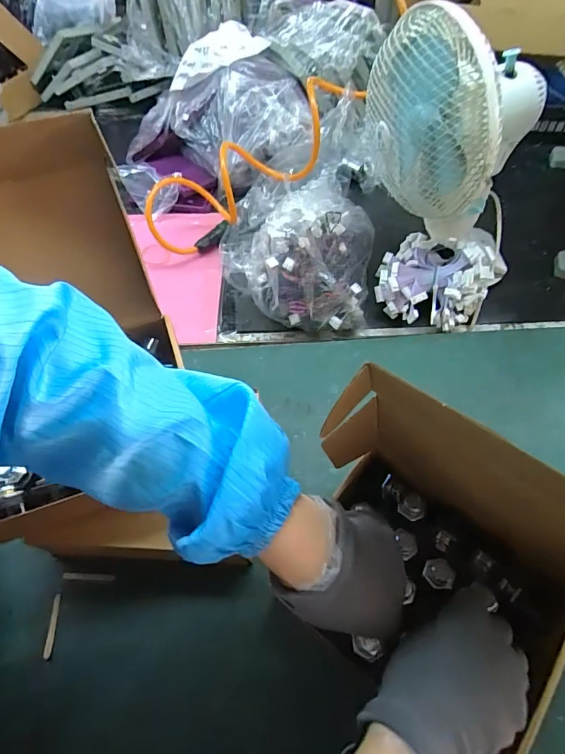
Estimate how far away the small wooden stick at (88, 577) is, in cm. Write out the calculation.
Edges: (62, 576), (114, 579)
True size ~ 5.2 cm
Size in the image = sqrt((114 - 62)**2 + (579 - 576)**2) = 52 px
Focal length ~ 430 px
Depth = focal length * true size / size in the image = 430 * 5.2 / 52 = 43.0 cm
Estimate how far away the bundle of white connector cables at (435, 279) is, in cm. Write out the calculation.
Edges: (376, 274), (504, 274)
True size ~ 17.1 cm
Size in the image = 504 - 376 = 128 px
Depth = focal length * true size / size in the image = 430 * 17.1 / 128 = 57.4 cm
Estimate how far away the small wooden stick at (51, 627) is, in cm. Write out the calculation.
Edges: (60, 593), (45, 661)
True size ~ 6.6 cm
Size in the image = sqrt((60 - 45)**2 + (661 - 593)**2) = 70 px
Depth = focal length * true size / size in the image = 430 * 6.6 / 70 = 40.5 cm
